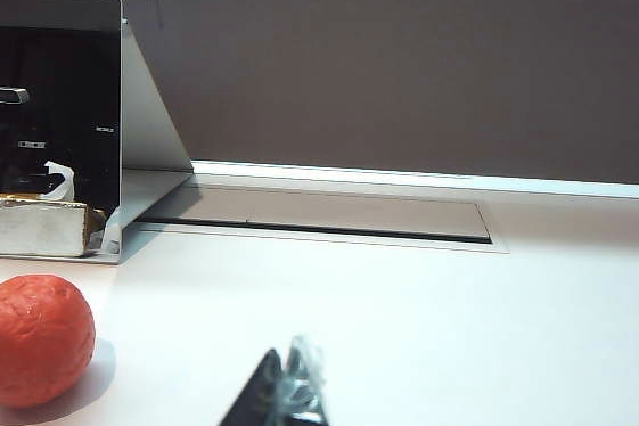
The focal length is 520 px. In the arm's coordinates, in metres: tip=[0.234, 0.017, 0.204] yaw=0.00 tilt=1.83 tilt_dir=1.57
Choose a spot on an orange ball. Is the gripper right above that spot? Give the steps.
Orange ball: at (30, 332)
Spot straight below the gripper: below the picture
Offset right in the picture ~ -0.157 m
Offset up in the picture ~ 0.161 m
Picture right, in the arm's axes = (cos(yaw), sin(yaw)) = (cos(0.00), sin(0.00)) = (1.000, 0.000)
Picture up, in the arm's axes = (-sin(yaw), cos(yaw)) = (0.000, 1.000)
Move = offset right * picture right + offset up * picture up = -0.157 * (1.000, 0.000) + 0.161 * (0.000, 1.000) = (-0.157, 0.161) m
Target = tip + move = (0.234, 0.017) + (-0.157, 0.161) = (0.077, 0.178) m
Distance to move = sqrt((-0.157)**2 + 0.161**2) = 0.225 m
Lined up (within 0.02 m)? 0.225 >= 0.02, so no
